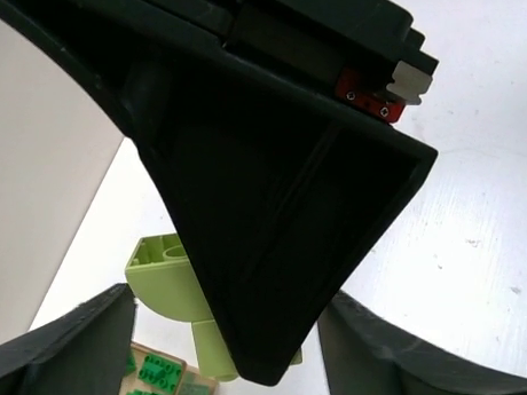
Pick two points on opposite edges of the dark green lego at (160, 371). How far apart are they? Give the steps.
Real span ≈ 3.0 cm
Endpoints: (154, 386), (166, 359)
Span in pixels = √((166 − 154)² + (386 − 359)²) = 30 px
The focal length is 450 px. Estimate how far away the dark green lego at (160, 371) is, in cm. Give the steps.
Depth = focal length × real span ÷ span in pixels = 450 × 3.0 ÷ 30 = 45.0 cm
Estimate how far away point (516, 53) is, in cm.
44.5
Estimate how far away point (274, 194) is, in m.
0.105
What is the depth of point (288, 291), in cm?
11.8
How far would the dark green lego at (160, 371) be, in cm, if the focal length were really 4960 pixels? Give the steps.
Depth = focal length × real span ÷ span in pixels = 4960 × 3.0 ÷ 30 = 496.0 cm
